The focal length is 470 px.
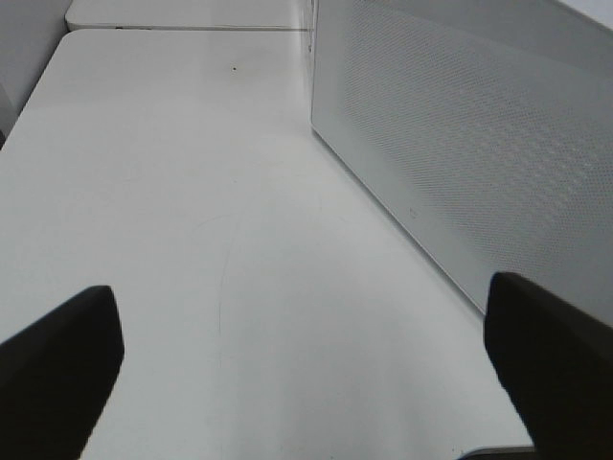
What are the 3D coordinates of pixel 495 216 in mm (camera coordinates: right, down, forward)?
(135, 5, 336)

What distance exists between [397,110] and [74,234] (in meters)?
0.313

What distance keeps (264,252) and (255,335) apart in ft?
0.269

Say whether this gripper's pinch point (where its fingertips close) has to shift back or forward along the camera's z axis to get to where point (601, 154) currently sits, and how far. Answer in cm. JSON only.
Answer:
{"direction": "forward", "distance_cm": 13.1}

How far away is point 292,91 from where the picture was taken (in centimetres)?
59.6

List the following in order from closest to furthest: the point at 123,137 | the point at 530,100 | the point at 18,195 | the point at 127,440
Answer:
1. the point at 530,100
2. the point at 127,440
3. the point at 18,195
4. the point at 123,137

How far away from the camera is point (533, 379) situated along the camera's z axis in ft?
0.336

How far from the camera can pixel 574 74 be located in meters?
0.249

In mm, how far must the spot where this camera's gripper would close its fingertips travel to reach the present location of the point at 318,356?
260

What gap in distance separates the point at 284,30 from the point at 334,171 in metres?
0.299

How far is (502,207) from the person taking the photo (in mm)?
328

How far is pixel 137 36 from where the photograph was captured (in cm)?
67.7

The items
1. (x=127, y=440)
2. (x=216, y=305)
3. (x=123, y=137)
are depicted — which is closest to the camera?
(x=127, y=440)

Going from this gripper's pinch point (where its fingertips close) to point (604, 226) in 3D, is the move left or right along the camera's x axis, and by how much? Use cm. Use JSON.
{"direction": "right", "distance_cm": 16.7}

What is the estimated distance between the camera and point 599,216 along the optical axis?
26.6 cm

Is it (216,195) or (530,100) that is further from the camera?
(216,195)

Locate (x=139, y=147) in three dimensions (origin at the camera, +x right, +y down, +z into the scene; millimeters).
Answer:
(-182, -68, 523)

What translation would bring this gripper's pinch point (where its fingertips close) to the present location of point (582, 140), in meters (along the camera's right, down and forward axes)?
(0.151, -0.069, 0.138)

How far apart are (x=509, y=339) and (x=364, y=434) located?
25.3 centimetres

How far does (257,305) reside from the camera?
395mm

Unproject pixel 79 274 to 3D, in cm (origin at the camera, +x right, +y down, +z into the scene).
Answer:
(-19.4, 5.7, 41.2)

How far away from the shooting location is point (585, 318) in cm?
9.5

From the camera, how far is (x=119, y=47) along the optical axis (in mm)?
659

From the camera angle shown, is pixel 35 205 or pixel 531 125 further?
pixel 35 205

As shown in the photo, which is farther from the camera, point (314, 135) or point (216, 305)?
point (314, 135)

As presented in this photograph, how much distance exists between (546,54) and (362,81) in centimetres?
18.4

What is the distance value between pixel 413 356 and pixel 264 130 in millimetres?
301
